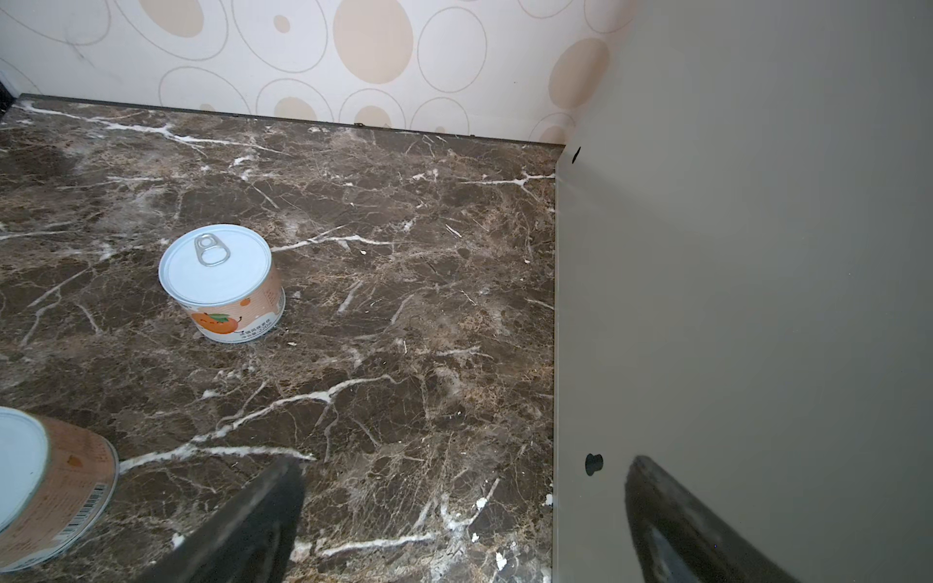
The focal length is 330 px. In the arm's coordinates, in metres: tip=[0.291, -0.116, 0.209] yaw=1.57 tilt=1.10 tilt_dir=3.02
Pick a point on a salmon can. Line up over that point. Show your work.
Salmon can: at (222, 282)
Going straight down, the gripper lands at: (397, 519)
Gap right in the image ≈ -0.155 m
Gap up in the image ≈ 0.140 m
Image right, in the arm's axes = (cos(yaw), sin(yaw)) = (cos(1.57), sin(1.57)) = (0.001, 1.000)
Image up, in the arm's axes = (-sin(yaw), cos(yaw)) = (-1.000, 0.001)
Move = gap right * image right + gap up * image up = -0.155 * (0.001, 1.000) + 0.140 * (-1.000, 0.001) = (-0.140, -0.155) m
Target = tip + move = (0.291, -0.116) + (-0.140, -0.155) = (0.151, -0.271) m
Distance to move = sqrt((-0.140)^2 + (-0.155)^2) = 0.209 m
Lined up already (within 0.02 m)? 0.209 >= 0.02, so no
